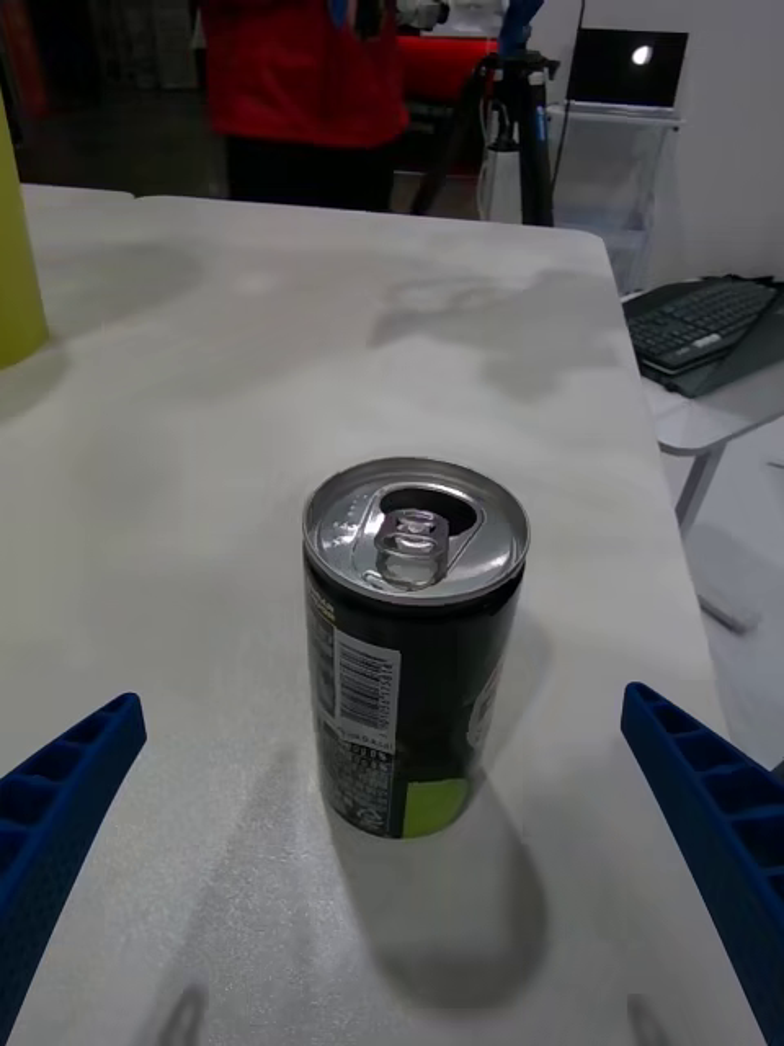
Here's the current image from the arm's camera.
> Any idea how wide the can seen at (412, 597) is in meters? Digits only.
0.047
